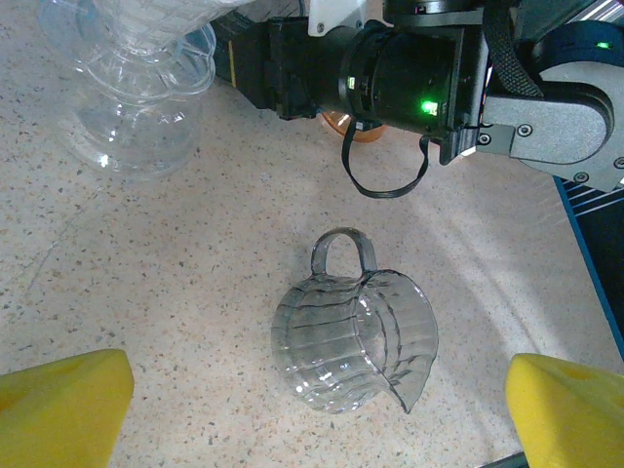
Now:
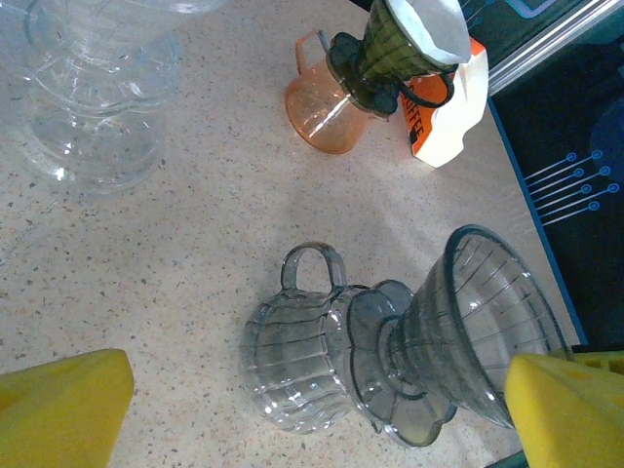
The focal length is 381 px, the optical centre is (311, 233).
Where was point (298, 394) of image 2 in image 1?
[329, 374]
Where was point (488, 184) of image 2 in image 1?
[519, 173]
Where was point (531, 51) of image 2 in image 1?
hidden
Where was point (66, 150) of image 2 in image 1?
[110, 138]
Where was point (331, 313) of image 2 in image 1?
[360, 298]
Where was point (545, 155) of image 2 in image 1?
hidden
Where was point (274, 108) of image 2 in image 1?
hidden
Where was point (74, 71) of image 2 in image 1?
[120, 62]
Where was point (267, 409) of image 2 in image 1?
[298, 389]
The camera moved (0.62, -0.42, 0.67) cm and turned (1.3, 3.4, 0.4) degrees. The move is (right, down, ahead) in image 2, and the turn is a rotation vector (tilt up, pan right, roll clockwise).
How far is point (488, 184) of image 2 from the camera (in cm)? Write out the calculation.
Match in image 1: (519, 173)
Lens distortion: small
Corrected for the turn = (519, 173) rotated by (-1.3, -3.4, -0.4) degrees = (490, 182)
Disparity in x = 490 - 488 = 2 px, too small to triangulate
Estimated depth ≈ 68.9 cm
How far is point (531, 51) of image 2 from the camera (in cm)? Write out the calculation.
Match in image 1: hidden, so can't triangulate
Estimated depth ≈ 81.5 cm
